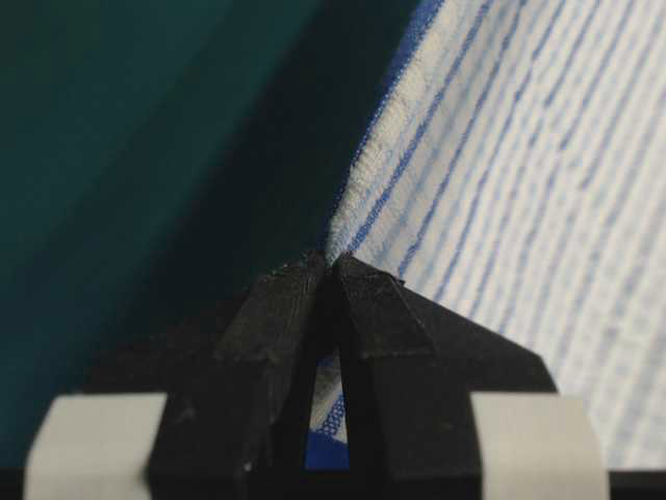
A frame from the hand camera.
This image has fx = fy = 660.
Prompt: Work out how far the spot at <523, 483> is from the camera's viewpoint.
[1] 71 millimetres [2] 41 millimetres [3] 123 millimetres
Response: [1] 71 millimetres

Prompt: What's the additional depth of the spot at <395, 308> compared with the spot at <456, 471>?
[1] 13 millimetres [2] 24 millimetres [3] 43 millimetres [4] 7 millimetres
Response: [3] 43 millimetres

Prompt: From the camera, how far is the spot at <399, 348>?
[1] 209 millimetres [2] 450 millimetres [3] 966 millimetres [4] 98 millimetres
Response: [4] 98 millimetres

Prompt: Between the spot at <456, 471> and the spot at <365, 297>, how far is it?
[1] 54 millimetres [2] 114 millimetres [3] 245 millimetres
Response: [1] 54 millimetres

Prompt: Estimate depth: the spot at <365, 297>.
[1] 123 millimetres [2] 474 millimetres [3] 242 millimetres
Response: [1] 123 millimetres

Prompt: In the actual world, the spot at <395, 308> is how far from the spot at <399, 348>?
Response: 18 millimetres

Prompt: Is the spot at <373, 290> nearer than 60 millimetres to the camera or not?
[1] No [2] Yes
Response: [1] No

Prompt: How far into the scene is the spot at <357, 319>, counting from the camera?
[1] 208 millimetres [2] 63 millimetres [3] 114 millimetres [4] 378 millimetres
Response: [3] 114 millimetres

